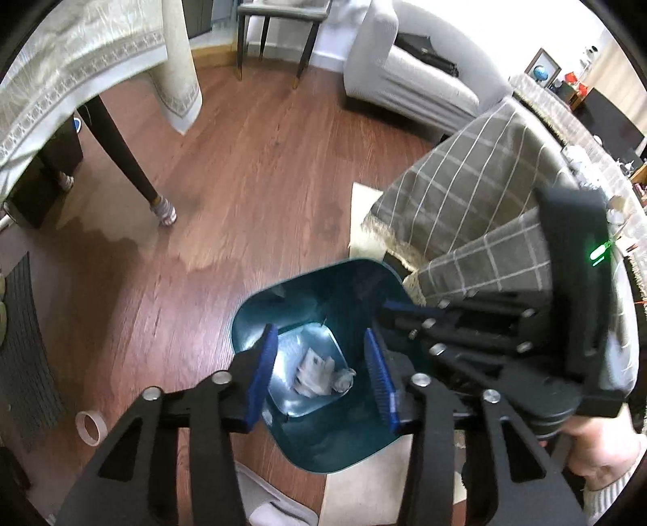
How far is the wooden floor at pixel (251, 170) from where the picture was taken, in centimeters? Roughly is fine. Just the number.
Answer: 70
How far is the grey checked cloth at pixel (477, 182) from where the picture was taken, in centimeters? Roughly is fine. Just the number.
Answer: 23
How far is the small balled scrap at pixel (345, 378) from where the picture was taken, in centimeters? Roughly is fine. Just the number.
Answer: 48
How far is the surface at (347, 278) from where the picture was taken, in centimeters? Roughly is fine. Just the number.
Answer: 36
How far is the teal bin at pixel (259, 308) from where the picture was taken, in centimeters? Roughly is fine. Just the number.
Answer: 30
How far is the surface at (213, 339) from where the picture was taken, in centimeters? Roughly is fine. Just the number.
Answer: 49
